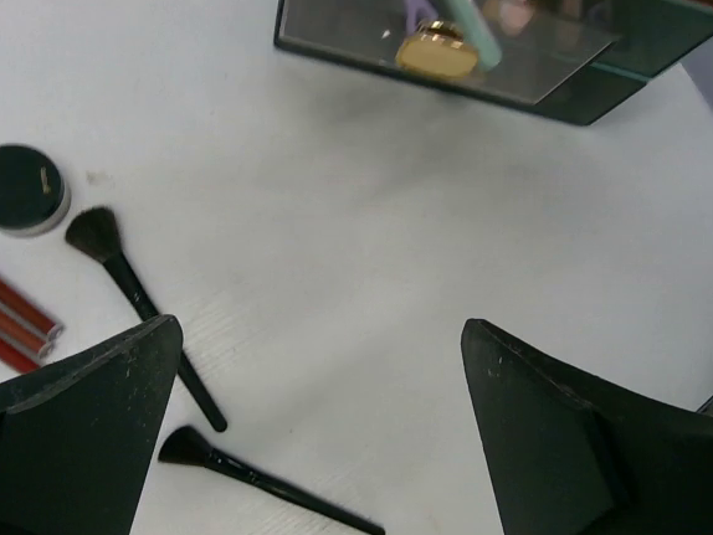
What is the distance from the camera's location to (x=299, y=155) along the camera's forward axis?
418 mm

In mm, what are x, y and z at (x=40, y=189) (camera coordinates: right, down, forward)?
(-221, -55, 329)

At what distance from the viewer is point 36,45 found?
0.38m

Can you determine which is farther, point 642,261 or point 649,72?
point 642,261

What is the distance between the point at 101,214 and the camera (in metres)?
0.35

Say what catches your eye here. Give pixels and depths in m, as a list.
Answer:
- counter (357, 278): 0.404 m

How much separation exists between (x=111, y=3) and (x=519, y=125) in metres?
0.39

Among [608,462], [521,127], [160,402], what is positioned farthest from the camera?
[521,127]

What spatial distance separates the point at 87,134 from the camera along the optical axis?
1.222 ft

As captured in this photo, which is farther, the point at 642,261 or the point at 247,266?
the point at 642,261

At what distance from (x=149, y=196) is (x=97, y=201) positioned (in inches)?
1.50

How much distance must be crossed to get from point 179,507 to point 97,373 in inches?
11.05

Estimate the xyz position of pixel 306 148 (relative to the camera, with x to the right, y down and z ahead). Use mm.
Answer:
(-44, -103, 421)

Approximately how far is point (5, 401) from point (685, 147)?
2.121 feet

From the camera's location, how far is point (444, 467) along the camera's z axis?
0.39 m

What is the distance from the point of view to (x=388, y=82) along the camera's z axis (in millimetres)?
460

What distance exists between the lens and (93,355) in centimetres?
10.5

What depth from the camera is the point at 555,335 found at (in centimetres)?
44.2
